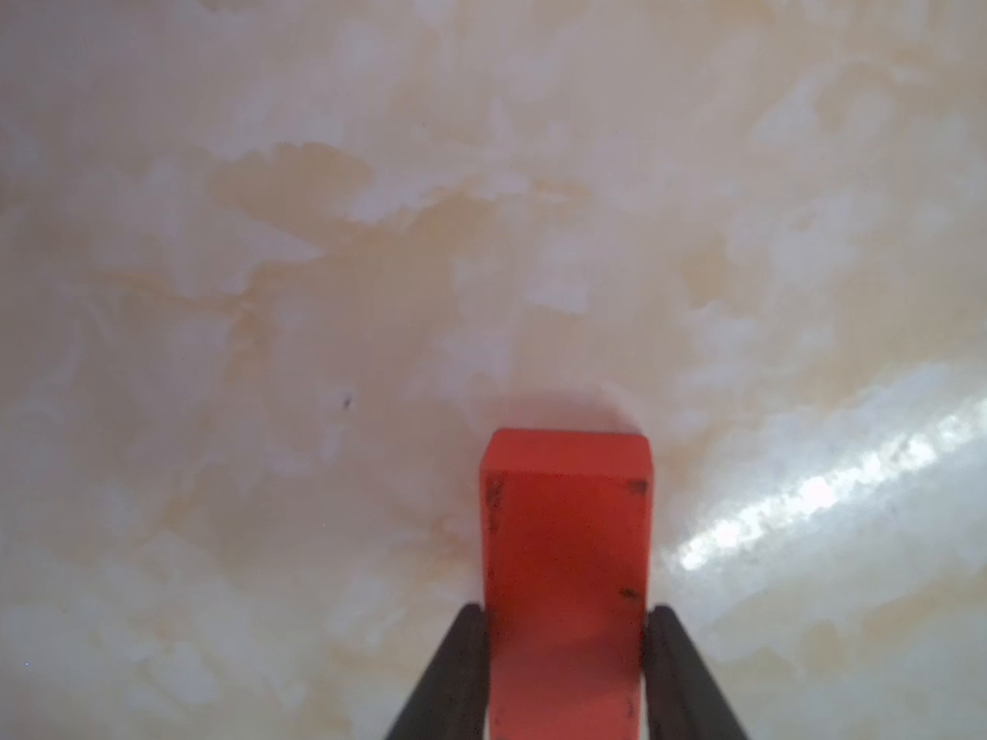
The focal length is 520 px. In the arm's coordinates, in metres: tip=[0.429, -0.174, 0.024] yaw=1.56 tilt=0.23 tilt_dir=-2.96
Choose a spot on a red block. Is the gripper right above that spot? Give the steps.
Red block: pixel (564, 581)
Where the gripper would land: (568, 630)
Gap right in the picture ≈ 0.000 m
Gap up in the picture ≈ 0.013 m
Picture right, in the arm's axes = (cos(yaw), sin(yaw)) = (cos(1.56), sin(1.56)) = (0.011, 1.000)
Picture up, in the arm's axes = (-sin(yaw), cos(yaw)) = (-1.000, 0.011)
Move = gap right × picture right + gap up × picture up = 0.000 × (0.011, 1.000) + 0.013 × (-1.000, 0.011) = (-0.013, 0.000) m
Goal = tip + move = (0.429, -0.174) + (-0.013, 0.000) = (0.416, -0.174) m
Distance to move = √((-0.013)² + 0.000²) = 0.013 m
Lined up (within 0.02 m)? 0.013 < 0.02, so yes
